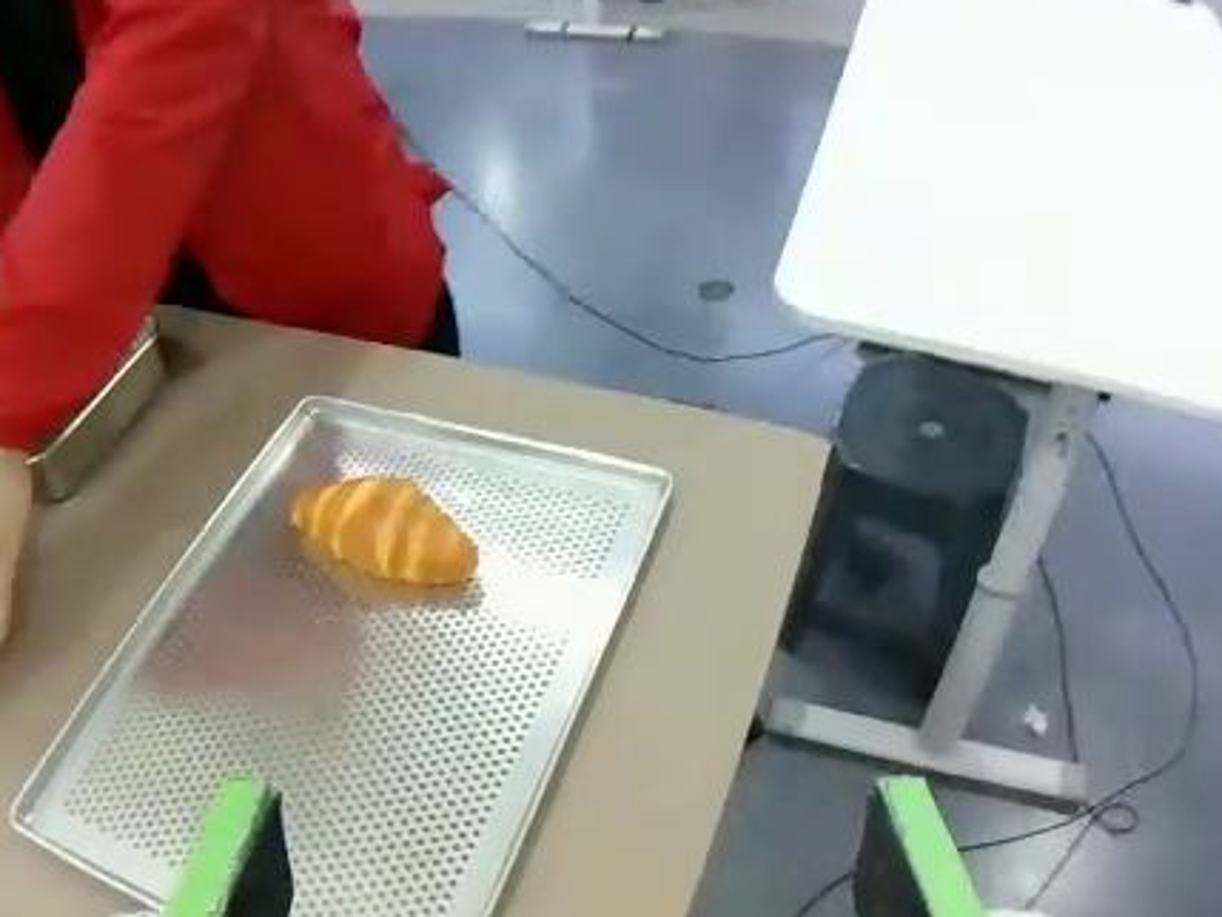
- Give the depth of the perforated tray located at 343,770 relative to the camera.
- approximately 59.0 cm
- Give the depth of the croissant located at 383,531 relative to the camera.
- approximately 66.1 cm
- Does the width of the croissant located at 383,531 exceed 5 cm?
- yes
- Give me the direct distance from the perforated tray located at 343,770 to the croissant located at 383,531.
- approximately 15.8 cm
